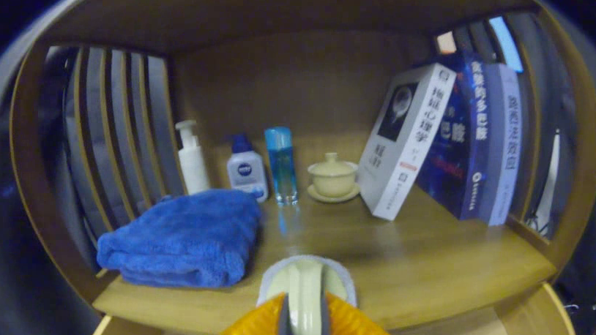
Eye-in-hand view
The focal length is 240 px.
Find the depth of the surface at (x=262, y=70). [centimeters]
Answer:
43.1
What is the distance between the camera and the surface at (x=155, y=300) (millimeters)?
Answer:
175
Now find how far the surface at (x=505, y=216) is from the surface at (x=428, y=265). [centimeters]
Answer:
17.2
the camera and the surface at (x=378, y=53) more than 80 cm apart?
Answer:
no
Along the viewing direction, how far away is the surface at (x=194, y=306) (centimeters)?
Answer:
17.1
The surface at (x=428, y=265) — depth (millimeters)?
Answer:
198
